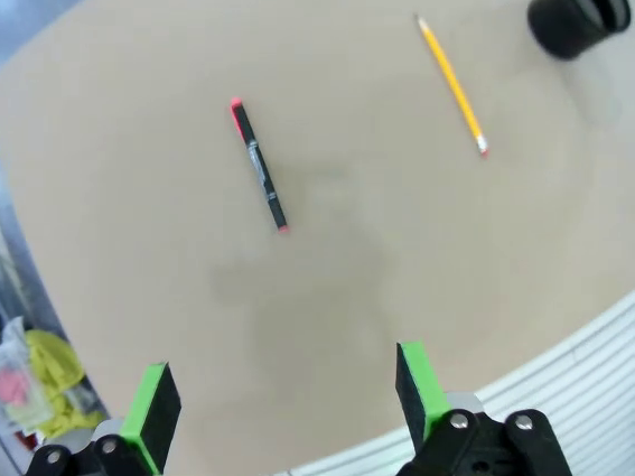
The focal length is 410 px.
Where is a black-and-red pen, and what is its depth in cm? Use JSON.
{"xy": [257, 166], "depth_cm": 38.1}
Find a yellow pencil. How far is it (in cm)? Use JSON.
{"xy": [450, 74], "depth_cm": 35.7}
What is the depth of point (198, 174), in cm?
39.9
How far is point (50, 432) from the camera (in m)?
1.33
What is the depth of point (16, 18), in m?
1.38
